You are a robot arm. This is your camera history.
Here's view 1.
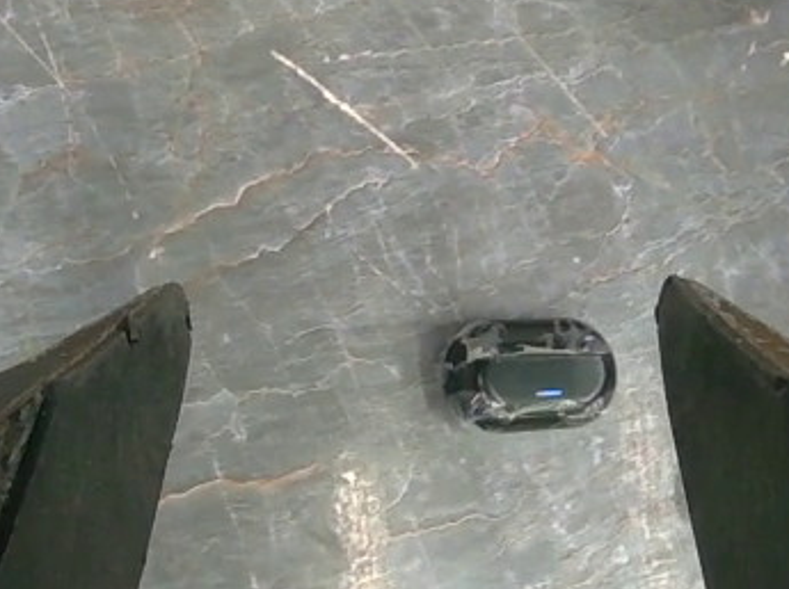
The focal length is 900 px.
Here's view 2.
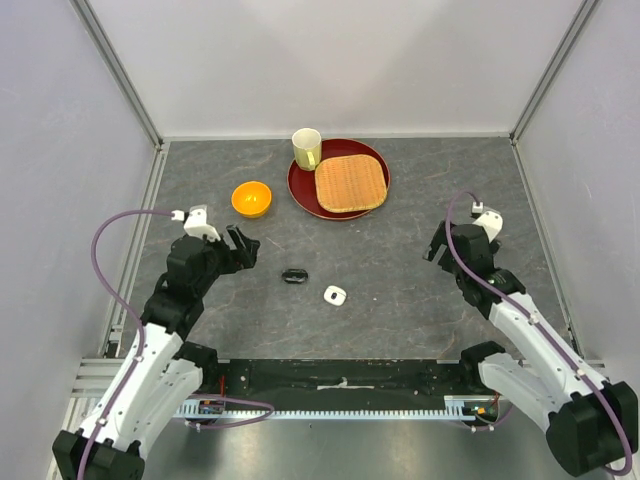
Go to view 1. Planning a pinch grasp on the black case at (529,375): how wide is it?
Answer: I'd say 3.8 cm.
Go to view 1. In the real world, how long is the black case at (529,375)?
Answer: I make the black case at (529,375) about 6.4 cm.
